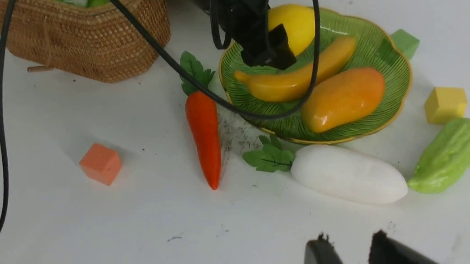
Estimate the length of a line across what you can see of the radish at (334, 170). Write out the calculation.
Actual span ≈ 17.3 cm
Opposite edges: (255, 150), (407, 190)
Span in pixels = √((407 - 255)² + (190 - 150)²) = 157 px
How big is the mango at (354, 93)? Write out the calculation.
Actual span ≈ 11.1 cm
Opposite edges: (300, 113), (384, 83)
Span in pixels = √((384 - 300)² + (113 - 83)²) = 89 px
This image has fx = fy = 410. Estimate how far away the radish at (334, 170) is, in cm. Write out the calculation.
Distance = focal length · actual span / span in pixels = 410 · 17.3 / 157 = 45.2 cm
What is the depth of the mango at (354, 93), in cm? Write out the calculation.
Distance = focal length · actual span / span in pixels = 410 · 11.1 / 89 = 51.1 cm
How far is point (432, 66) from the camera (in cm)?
59.6
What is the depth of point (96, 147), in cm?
52.9
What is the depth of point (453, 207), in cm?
48.2
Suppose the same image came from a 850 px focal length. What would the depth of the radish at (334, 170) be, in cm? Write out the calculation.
Distance = focal length · actual span / span in pixels = 850 · 17.3 / 157 = 93.7 cm
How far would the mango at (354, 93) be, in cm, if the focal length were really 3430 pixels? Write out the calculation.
Distance = focal length · actual span / span in pixels = 3430 · 11.1 / 89 = 427.8 cm
